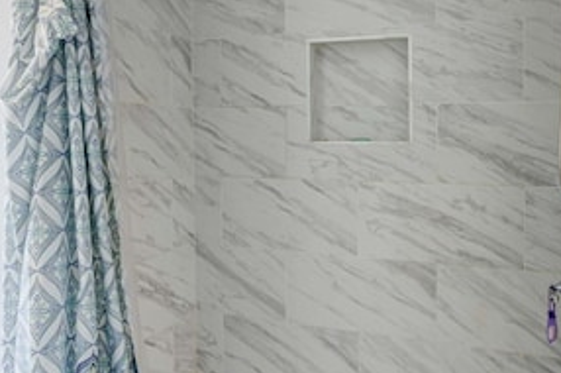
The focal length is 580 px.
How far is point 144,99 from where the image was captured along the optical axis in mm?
2334

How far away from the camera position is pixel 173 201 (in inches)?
100

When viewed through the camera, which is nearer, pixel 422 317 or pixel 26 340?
pixel 26 340

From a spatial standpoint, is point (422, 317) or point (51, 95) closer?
point (51, 95)

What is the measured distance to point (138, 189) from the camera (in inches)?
91.2

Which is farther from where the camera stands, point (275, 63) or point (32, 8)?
point (275, 63)

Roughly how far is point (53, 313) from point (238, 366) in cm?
119

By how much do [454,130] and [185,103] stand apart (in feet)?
3.85

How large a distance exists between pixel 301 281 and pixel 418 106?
2.94ft

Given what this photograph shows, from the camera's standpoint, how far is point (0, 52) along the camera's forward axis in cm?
177

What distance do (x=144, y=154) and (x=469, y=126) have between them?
130 cm

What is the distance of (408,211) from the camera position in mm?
2340

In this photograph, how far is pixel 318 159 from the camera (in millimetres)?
2467

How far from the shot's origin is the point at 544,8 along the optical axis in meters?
2.09

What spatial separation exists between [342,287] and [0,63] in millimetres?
1562

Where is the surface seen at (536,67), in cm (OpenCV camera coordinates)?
(94, -44, 212)

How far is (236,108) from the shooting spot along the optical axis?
259cm

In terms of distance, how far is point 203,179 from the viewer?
8.78ft

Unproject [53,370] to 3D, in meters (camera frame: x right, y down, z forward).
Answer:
(-0.65, 0.52, 1.68)

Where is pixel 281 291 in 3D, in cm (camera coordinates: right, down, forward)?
(0, 45, 258)

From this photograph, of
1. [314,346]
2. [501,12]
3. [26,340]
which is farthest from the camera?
[314,346]

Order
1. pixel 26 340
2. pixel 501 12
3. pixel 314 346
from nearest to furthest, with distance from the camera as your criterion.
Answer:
pixel 26 340, pixel 501 12, pixel 314 346

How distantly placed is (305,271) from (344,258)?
0.62 feet
